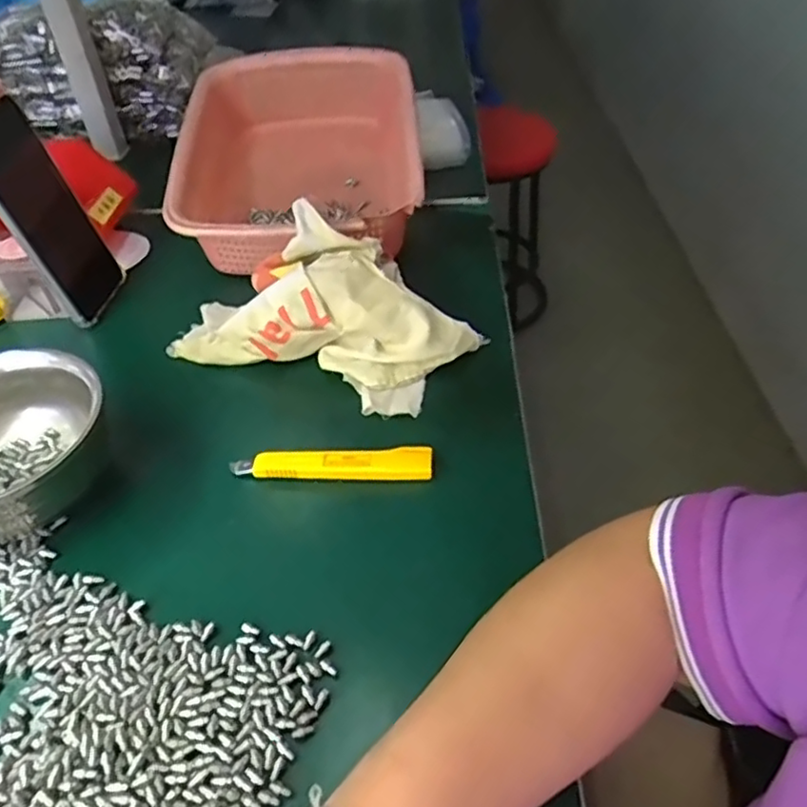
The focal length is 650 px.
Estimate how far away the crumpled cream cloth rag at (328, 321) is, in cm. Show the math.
Edge pixels: (299, 198), (473, 352)
True size across the view ≈ 17.1 cm
Size in the image = √((473 − 299)² + (352 − 198)²) = 232 px
Distance = focal length × true size ÷ size in the image = 650 × 17.1 ÷ 232 = 47.9 cm
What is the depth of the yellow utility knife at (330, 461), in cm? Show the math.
Edge pixels: (230, 464), (433, 462)
True size across the view ≈ 12.9 cm
Size in the image = √((433 − 230)² + (464 − 462)²) = 203 px
Distance = focal length × true size ÷ size in the image = 650 × 12.9 ÷ 203 = 41.3 cm
